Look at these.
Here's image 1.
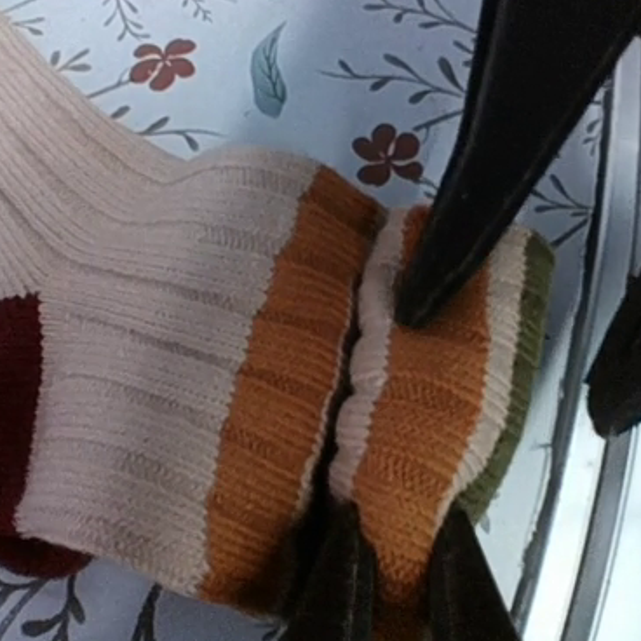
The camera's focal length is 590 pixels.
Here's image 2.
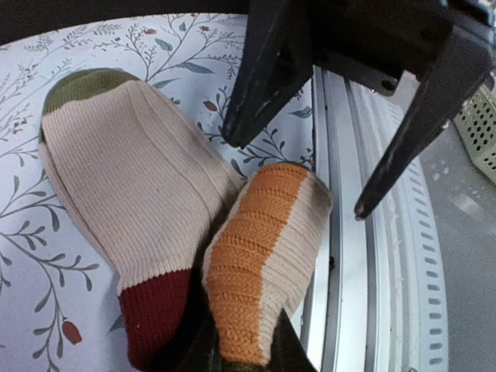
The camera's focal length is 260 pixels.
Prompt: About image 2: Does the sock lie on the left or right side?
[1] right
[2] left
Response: 2

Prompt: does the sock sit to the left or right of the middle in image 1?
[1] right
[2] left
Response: 1

